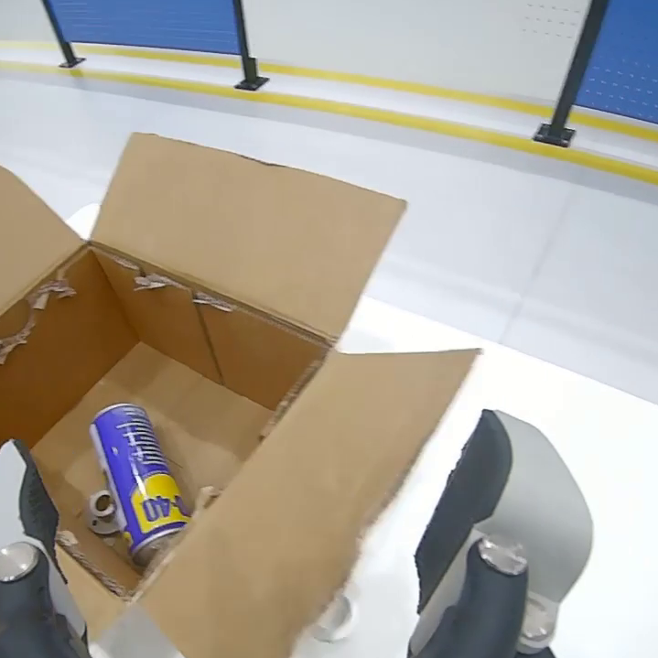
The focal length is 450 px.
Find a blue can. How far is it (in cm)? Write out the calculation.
Location: (145, 490)
Edges: (110, 491), (168, 468)
Span in the image = √((168 - 110)² + (491 - 468)²) = 62 px
True span ≈ 5.7 cm
Depth = focal length × true span / span in the image = 450 × 5.7 / 62 = 41.4 cm
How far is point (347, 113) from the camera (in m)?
2.026
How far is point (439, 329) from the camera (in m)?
0.548
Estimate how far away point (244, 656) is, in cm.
20.8
